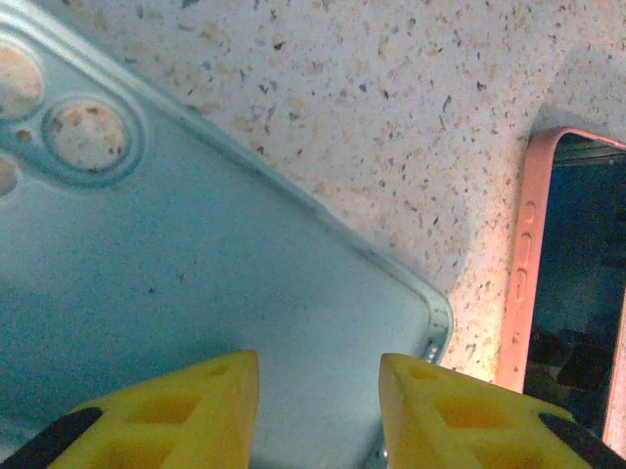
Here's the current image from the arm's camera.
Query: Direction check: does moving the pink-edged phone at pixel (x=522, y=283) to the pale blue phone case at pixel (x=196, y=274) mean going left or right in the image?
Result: Left
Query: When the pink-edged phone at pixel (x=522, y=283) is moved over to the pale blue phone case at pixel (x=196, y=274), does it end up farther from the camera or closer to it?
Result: Closer
